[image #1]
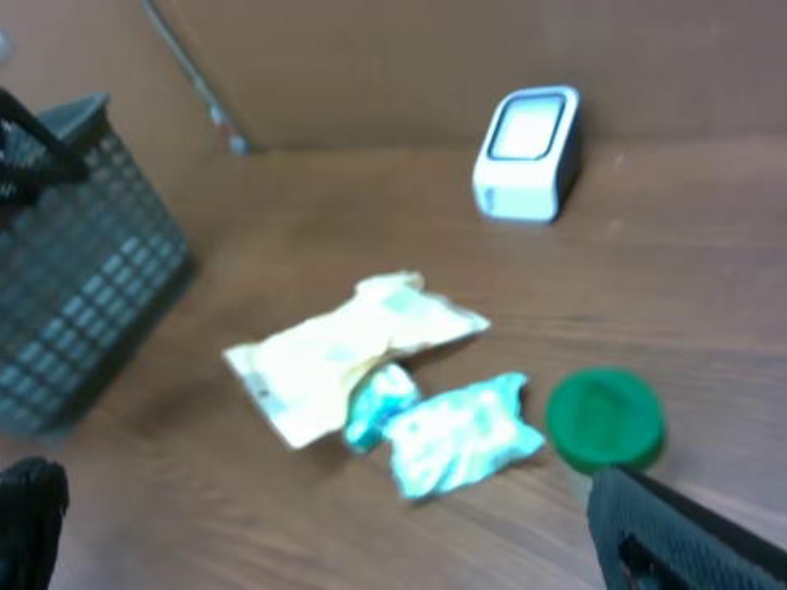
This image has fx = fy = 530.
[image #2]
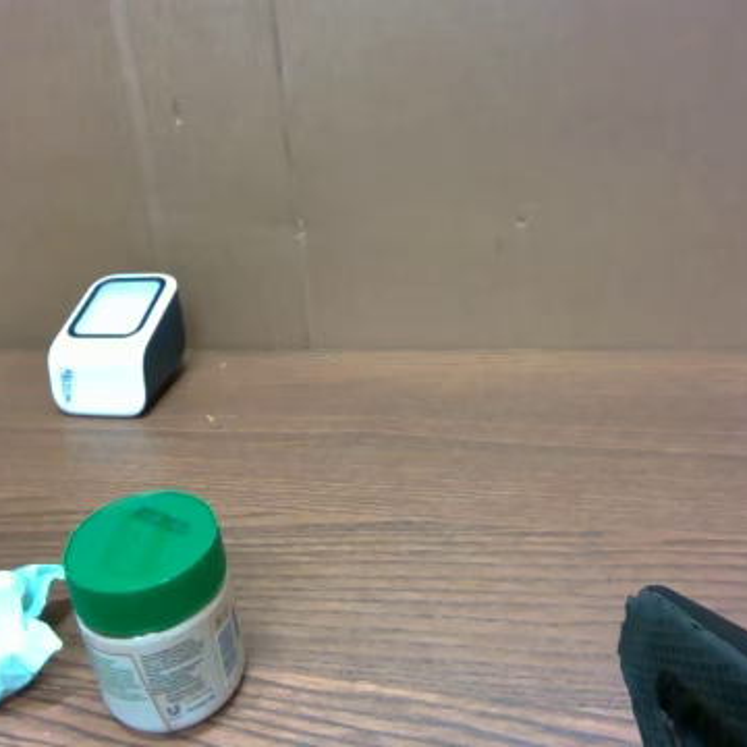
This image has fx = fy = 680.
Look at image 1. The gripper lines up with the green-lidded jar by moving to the right.
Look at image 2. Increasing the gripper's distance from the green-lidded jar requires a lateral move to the right.
